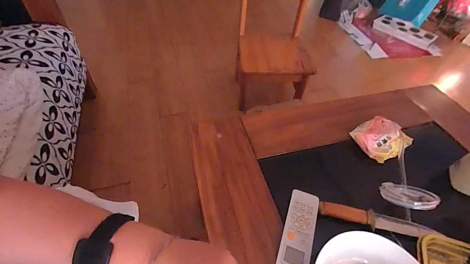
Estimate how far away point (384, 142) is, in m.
0.496
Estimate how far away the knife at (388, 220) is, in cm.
39.2
